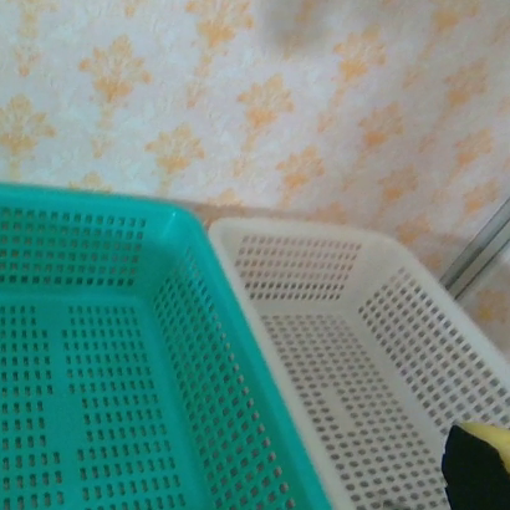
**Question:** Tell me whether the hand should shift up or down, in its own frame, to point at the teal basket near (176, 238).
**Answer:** Down

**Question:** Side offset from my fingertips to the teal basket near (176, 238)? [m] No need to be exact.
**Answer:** 0.03 meters left

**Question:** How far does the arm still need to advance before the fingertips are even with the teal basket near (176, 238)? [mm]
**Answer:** About 380 millimeters

